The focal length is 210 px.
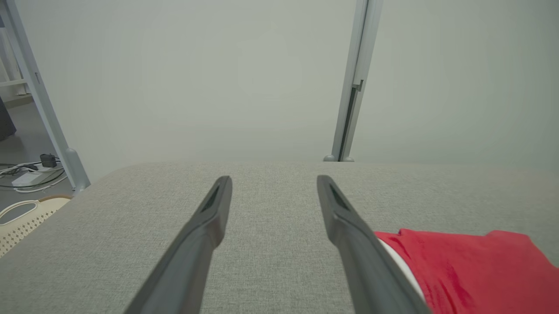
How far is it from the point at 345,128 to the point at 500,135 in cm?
57.1

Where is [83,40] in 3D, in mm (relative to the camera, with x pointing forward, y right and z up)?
(595, -582, 368)

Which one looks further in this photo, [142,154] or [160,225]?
[142,154]

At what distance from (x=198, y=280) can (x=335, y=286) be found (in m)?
0.182

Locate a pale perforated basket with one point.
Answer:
(22, 218)

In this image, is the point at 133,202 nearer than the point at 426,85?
Yes

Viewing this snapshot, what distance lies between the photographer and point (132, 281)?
204 mm

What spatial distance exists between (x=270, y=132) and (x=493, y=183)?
0.589m

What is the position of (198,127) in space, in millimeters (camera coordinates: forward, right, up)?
(733, -281, 132)

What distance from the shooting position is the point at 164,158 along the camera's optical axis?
0.784 metres

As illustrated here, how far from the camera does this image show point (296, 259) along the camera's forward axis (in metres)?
0.230

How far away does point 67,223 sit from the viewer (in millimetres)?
282

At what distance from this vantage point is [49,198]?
2.232ft

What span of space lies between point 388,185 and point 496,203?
173mm

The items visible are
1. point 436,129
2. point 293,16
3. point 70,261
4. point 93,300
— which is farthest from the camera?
point 436,129

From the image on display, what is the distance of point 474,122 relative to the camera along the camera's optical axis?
71.9 cm

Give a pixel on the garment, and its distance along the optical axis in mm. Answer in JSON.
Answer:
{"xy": [471, 270], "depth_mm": 179}

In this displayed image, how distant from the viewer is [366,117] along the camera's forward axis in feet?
2.337

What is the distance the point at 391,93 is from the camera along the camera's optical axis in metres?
0.676
